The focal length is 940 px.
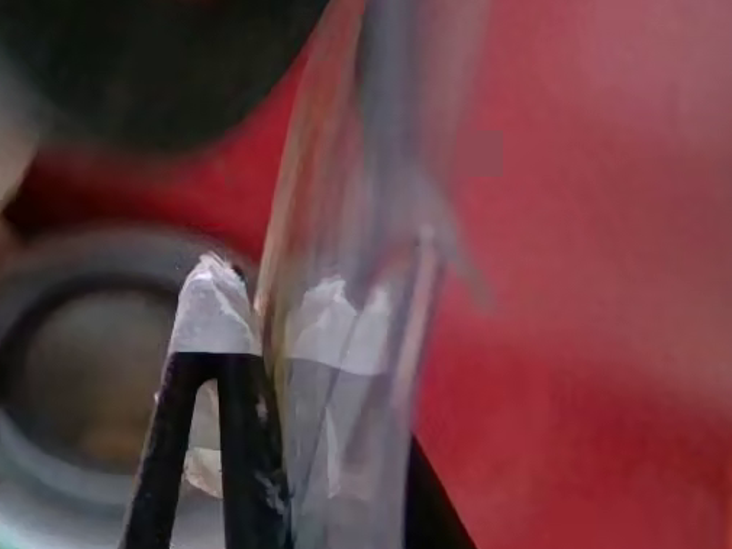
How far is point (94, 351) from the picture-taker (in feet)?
0.83

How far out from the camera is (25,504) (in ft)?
0.72

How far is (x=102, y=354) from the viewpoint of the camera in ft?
0.83

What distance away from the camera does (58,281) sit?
258 mm

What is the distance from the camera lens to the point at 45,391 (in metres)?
0.24

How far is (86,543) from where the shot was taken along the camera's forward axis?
0.22m
